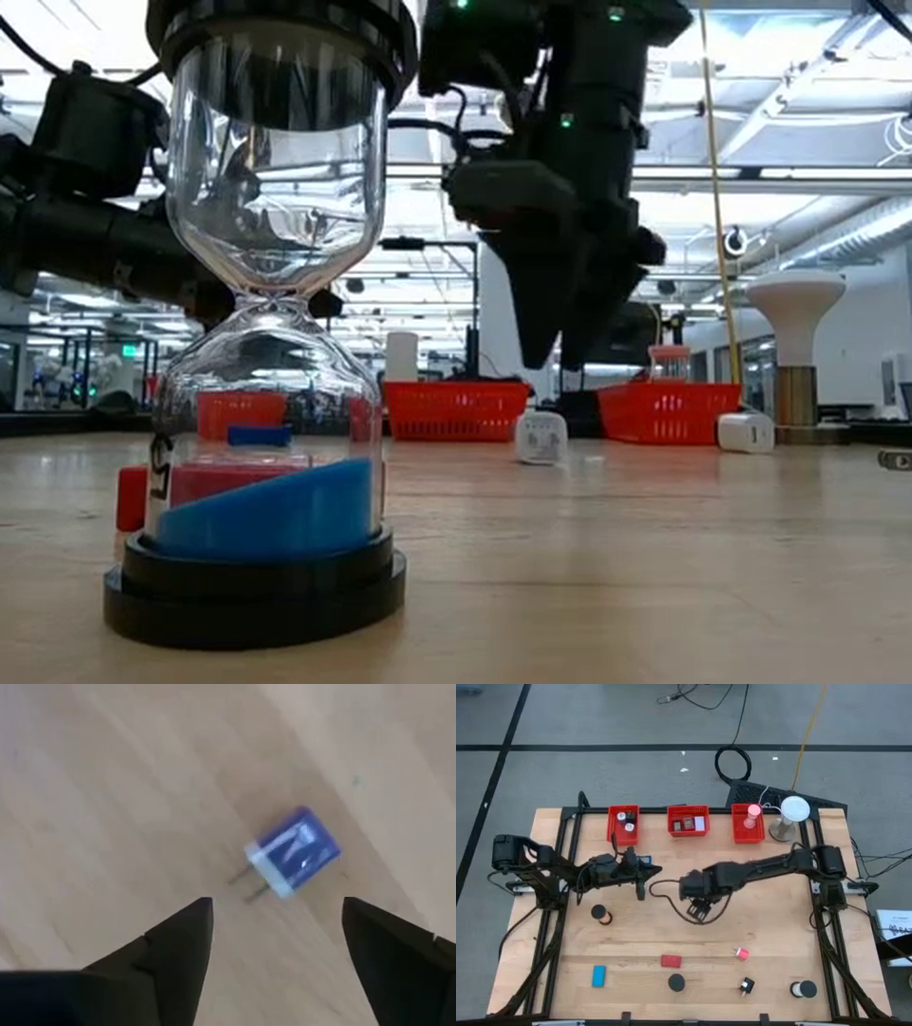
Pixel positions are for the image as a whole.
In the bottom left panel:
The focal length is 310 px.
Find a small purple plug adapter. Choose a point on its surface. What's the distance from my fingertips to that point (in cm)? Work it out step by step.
Where the fingertips would meet: pixel (278, 908), depth ≈ 10.9 cm
Small purple plug adapter: pixel (291, 859), depth ≈ 14.6 cm
Ahead = object depth - fingertip depth = 14.6 - 10.9 = 3.7 cm
Right of the fingertips ≈ 1.0 cm
Down from the fingertips ≈ -1.7 cm
Total distance = √(ahead² + right² + down²) = √(3.7² + 1.0² + (-1.7)²) = 4.2 cm
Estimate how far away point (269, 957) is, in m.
0.178
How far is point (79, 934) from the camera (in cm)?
17.1
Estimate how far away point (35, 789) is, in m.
0.158
